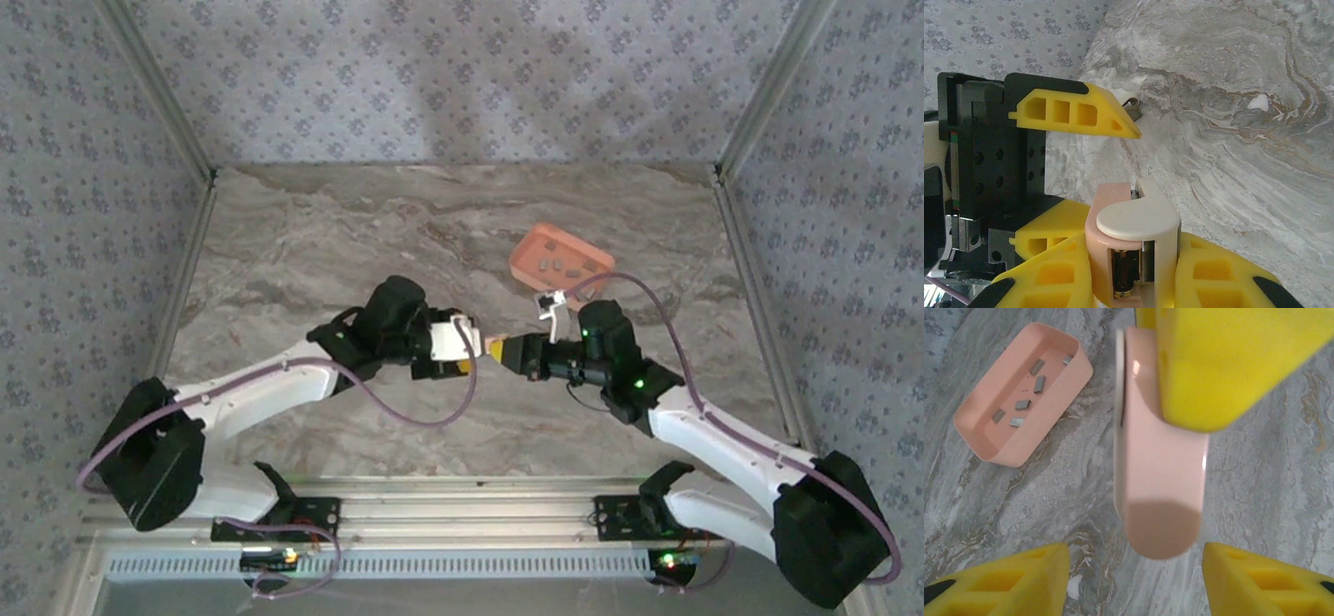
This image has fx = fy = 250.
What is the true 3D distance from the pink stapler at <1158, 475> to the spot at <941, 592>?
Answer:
5.9 centimeters.
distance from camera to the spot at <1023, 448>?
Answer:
30.2 centimeters.
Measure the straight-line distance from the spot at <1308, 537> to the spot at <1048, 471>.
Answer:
26.1 centimeters.
